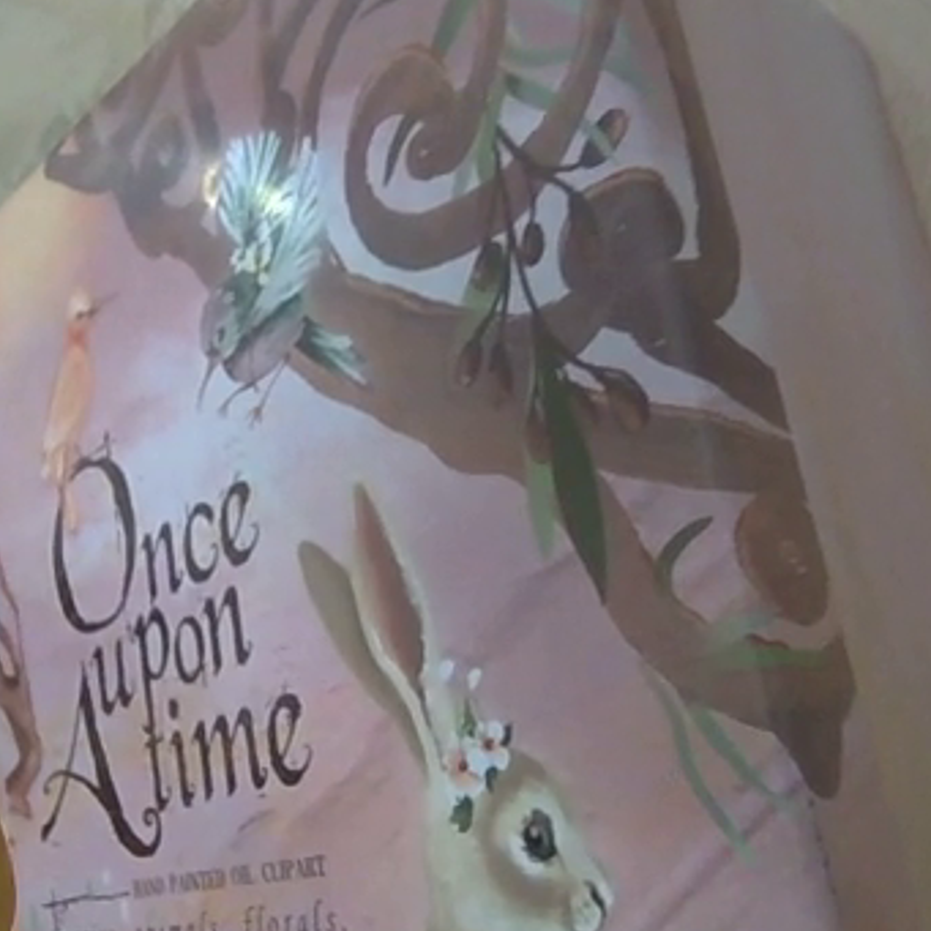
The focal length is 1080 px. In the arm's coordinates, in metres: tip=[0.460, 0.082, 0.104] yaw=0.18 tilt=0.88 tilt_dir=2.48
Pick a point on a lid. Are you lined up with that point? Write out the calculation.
Lid: pixel (487, 492)
Where the gripper would land if lowered vertically: (578, 836)
Offset right in the picture ≈ -0.010 m
Offset up in the picture ≈ 0.032 m
Picture right, in the arm's axes = (cos(yaw), sin(yaw)) = (cos(0.18), sin(0.18)) = (0.984, 0.179)
Picture up, in the arm's axes = (-sin(yaw), cos(yaw)) = (-0.179, 0.984)
Move = offset right * picture right + offset up * picture up = -0.010 * (0.984, 0.179) + 0.032 * (-0.179, 0.984) = (-0.016, 0.030) m
Target = tip + move = (0.460, 0.082) + (-0.016, 0.030) = (0.444, 0.112) m
Distance to move = sqrt((-0.016)^2 + 0.030^2) = 0.034 m
Lined up (within 0.02 m)? 0.034 >= 0.02, so no
